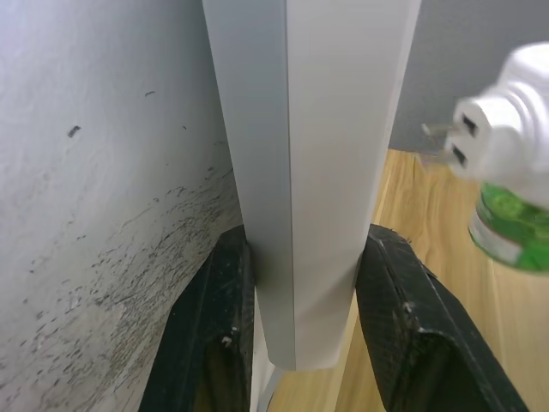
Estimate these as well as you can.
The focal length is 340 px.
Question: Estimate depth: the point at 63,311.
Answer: 2.7 in

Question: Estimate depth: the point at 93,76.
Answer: 2.4 in

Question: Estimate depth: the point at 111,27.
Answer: 2.4 in

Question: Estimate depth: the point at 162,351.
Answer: 2.4 in

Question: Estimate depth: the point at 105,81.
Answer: 2.5 in

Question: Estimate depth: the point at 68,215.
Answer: 2.5 in

